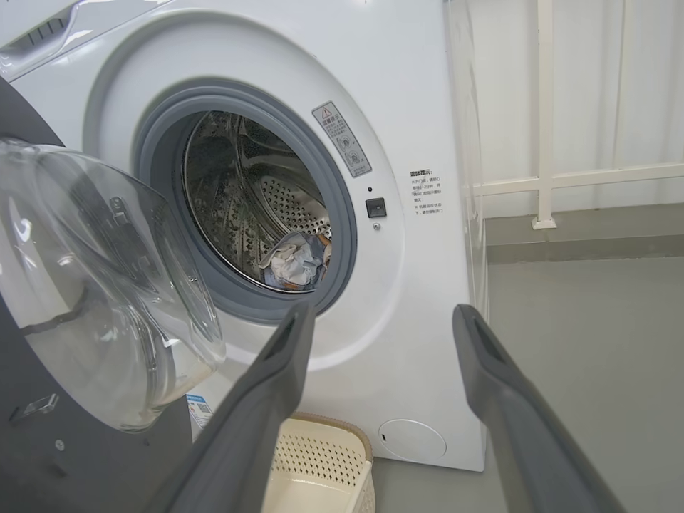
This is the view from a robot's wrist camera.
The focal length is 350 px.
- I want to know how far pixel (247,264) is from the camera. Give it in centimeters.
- 63.6 cm
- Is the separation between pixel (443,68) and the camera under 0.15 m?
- nope
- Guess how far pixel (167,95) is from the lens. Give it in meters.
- 0.414 m
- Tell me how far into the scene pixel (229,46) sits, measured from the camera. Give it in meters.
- 0.357 m
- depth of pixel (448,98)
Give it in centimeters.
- 29.7 cm
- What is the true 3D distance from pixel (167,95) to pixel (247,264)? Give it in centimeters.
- 30.2 cm
